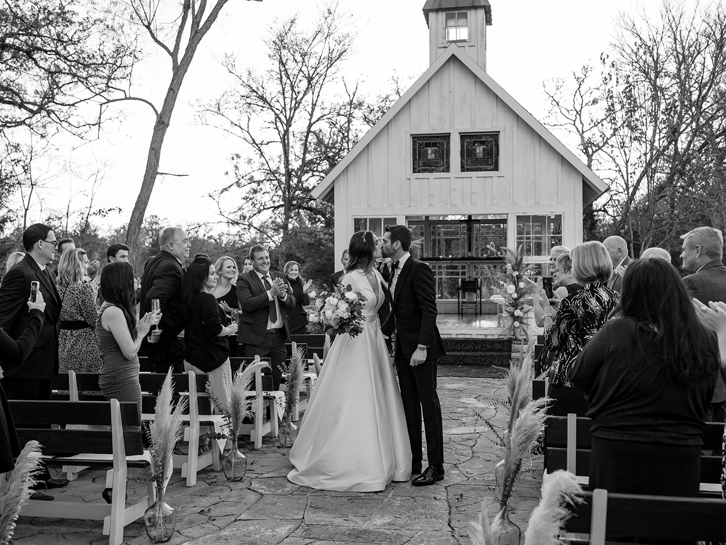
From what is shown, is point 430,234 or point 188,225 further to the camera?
point 188,225

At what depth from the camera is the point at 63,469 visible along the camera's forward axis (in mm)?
6333

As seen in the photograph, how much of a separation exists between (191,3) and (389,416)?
16.0 m

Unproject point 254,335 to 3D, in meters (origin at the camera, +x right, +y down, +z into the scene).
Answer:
(-1.39, 0.80, 8.63)

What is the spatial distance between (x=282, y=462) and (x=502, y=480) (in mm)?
2944

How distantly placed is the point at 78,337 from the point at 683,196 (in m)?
20.9

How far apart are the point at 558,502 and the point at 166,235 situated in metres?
5.98

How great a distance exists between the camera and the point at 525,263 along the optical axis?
1506 centimetres

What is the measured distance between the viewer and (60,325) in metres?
6.72

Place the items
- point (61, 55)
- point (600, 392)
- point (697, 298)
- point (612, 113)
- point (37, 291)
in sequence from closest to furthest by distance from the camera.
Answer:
1. point (600, 392)
2. point (37, 291)
3. point (697, 298)
4. point (61, 55)
5. point (612, 113)

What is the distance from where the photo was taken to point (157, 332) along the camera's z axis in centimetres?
656

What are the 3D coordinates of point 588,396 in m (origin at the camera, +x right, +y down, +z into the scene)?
(1.10, 0.60, 3.33)

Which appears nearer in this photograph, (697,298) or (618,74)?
(697,298)

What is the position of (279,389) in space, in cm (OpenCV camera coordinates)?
(-108, 150, 874)

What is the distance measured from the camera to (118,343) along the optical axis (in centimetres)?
545

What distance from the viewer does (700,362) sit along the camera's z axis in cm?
298

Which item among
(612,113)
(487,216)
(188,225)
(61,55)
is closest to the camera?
(61,55)

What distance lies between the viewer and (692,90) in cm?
2196

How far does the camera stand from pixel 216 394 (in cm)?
674

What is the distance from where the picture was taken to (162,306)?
7.30 metres

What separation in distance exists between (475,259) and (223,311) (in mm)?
11442

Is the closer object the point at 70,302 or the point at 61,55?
the point at 70,302

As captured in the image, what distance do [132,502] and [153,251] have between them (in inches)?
1558
